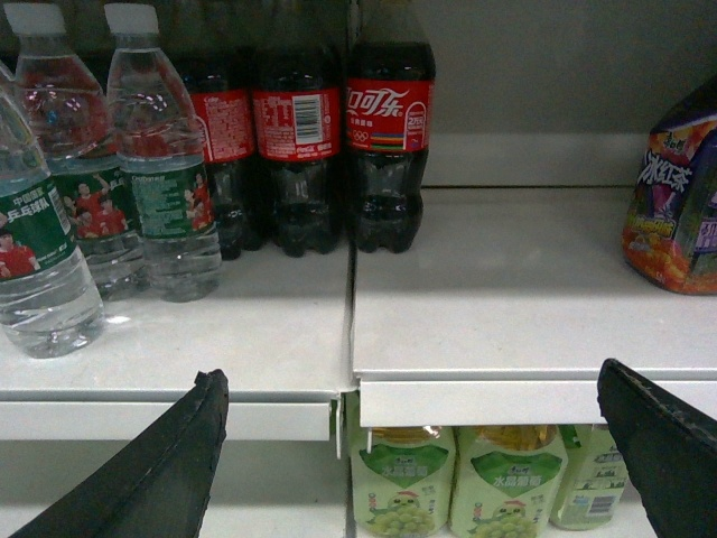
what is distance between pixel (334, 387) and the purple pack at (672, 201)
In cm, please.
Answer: 30.6
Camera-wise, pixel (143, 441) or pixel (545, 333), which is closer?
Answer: pixel (143, 441)
